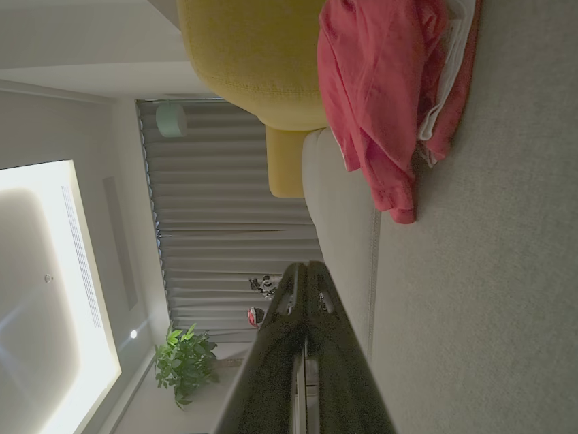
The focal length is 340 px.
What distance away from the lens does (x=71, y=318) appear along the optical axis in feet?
9.150

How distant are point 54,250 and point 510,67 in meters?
3.201

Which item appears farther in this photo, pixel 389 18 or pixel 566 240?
pixel 389 18

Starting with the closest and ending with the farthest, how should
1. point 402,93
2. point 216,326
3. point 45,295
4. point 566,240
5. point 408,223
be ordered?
point 566,240
point 402,93
point 408,223
point 45,295
point 216,326

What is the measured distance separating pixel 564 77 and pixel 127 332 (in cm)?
424.8

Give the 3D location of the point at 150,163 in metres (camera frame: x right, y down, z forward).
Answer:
(-1.532, -0.591, 3.855)

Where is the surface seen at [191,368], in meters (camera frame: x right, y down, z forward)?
(-1.021, 1.592, 3.429)

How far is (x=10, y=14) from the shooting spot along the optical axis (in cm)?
173.2

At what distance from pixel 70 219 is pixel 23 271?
623 mm

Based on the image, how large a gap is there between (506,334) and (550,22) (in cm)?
15.4

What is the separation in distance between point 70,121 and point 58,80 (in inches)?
34.44

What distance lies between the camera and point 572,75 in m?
0.138

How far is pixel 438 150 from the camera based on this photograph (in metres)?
0.223

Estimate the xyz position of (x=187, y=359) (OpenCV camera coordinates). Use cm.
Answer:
(-105.9, 148.6, 342.6)

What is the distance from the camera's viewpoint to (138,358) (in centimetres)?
387.4

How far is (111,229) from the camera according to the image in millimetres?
3560

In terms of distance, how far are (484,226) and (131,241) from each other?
4237 millimetres

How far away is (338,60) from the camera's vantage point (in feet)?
0.827

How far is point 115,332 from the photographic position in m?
3.453

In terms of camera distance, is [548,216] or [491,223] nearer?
[548,216]

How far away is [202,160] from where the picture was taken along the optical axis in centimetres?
383.4

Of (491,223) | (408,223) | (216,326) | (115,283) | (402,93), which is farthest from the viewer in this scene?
(216,326)

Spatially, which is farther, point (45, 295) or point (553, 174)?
point (45, 295)
